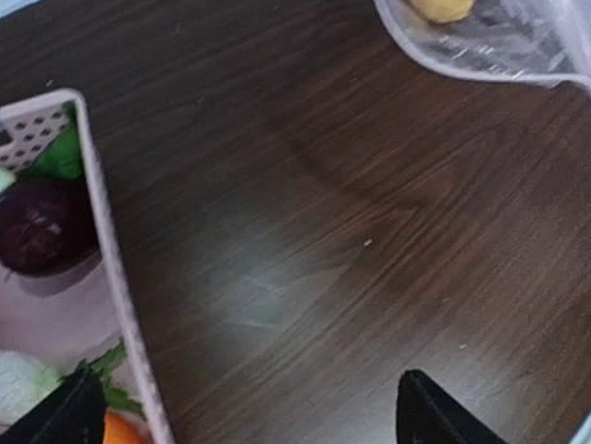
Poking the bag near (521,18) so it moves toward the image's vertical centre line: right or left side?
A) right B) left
A)

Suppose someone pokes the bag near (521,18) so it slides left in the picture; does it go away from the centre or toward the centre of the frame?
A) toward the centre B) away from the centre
A)

